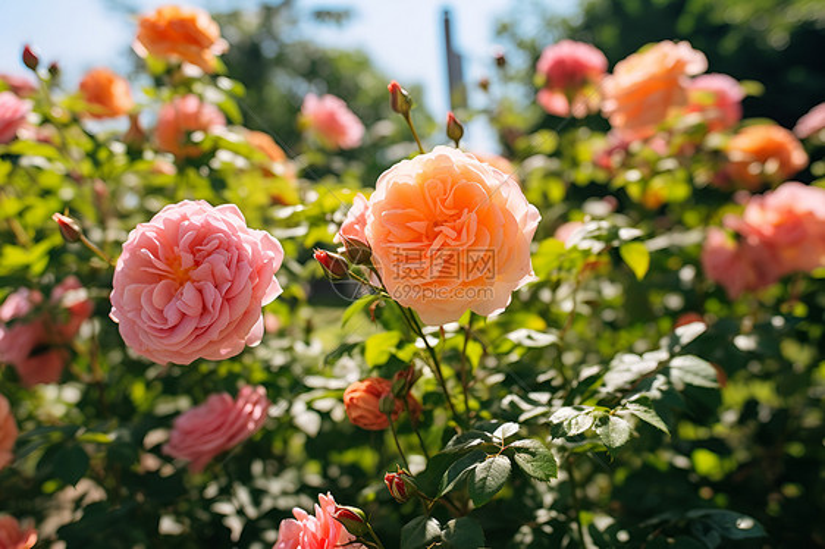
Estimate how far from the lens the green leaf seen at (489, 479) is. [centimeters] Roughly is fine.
47 cm
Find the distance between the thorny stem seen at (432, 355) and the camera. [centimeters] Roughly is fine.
53 cm
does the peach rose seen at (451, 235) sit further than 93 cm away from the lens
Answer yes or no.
No
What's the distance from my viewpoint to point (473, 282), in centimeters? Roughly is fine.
49 cm
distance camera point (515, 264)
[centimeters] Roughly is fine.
49 cm
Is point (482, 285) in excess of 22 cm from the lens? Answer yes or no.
Yes
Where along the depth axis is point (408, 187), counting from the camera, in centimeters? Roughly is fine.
49 cm
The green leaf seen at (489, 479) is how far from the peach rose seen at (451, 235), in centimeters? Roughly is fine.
13 cm
